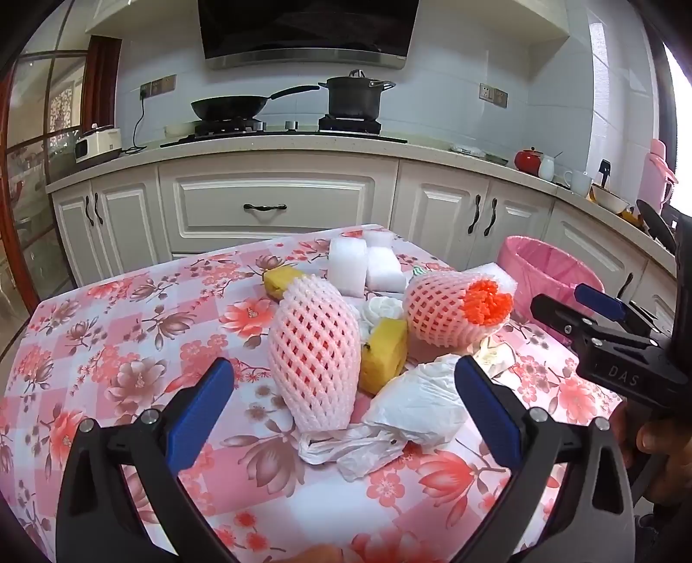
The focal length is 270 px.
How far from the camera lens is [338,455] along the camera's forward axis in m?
0.17

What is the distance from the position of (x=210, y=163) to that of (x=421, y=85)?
3.331 ft

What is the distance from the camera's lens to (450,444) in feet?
0.62

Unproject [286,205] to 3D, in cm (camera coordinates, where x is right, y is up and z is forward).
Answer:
(-16.5, 22.6, 72.9)

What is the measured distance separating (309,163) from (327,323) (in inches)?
23.66

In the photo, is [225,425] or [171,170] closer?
[225,425]

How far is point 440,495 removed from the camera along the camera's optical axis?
150 millimetres

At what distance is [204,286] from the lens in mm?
358

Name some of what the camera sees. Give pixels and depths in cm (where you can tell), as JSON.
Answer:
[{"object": "pink foam fruit net", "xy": [313, 354]}, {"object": "floral tablecloth", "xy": [129, 328], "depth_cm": 26.3}, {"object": "white plastic bag", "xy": [414, 407], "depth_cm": 17.0}]

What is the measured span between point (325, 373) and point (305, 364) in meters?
0.01

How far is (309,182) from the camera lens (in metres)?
0.70

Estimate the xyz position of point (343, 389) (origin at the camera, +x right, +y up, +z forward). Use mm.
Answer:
(-1, -69, 167)

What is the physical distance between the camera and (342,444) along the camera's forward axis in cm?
16.7

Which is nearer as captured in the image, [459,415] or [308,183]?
[459,415]

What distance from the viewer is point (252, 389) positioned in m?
0.23

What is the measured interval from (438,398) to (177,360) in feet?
0.85

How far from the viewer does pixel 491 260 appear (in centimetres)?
84.0

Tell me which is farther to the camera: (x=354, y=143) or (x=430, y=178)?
(x=430, y=178)
